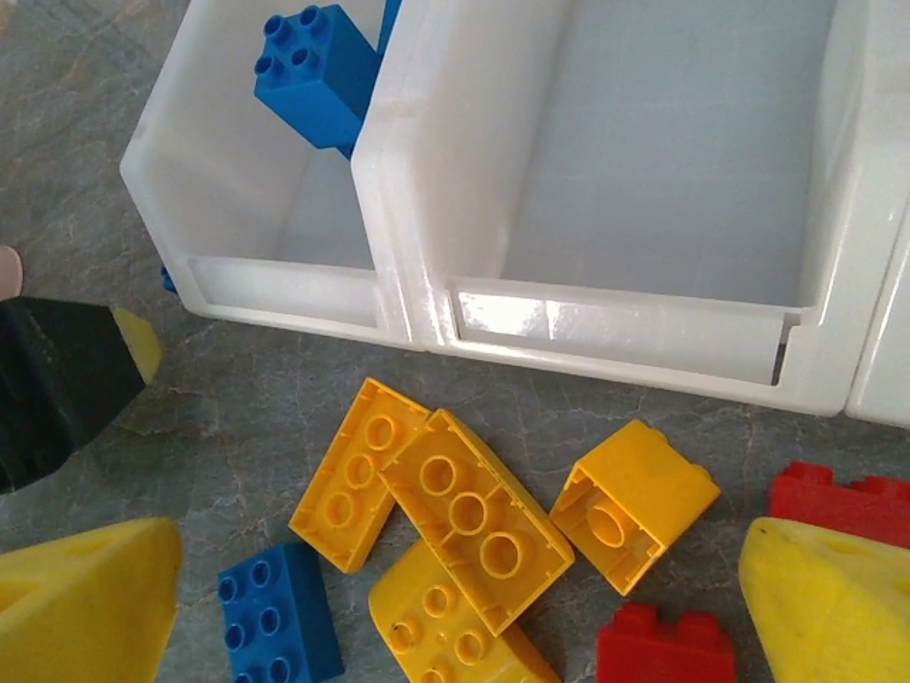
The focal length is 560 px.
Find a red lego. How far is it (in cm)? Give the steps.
Location: (643, 648)
Opposite edges: (599, 643), (731, 643)
Apparent span = 731 - 599 = 132 px
Actual span ≈ 3.2 cm
Distance from the camera = focal length × actual span / apparent span = 560 × 3.2 / 132 = 13.6 cm
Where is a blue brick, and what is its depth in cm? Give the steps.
Location: (279, 632)
Opposite edges: (225, 631), (327, 607)
Apparent span = √((327 - 225)² + (631 - 607)²) = 105 px
Actual span ≈ 3.6 cm
Distance from the camera = focal length × actual span / apparent span = 560 × 3.6 / 105 = 19.2 cm
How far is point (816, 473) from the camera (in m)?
0.135
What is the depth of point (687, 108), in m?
0.205
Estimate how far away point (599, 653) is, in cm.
13.9
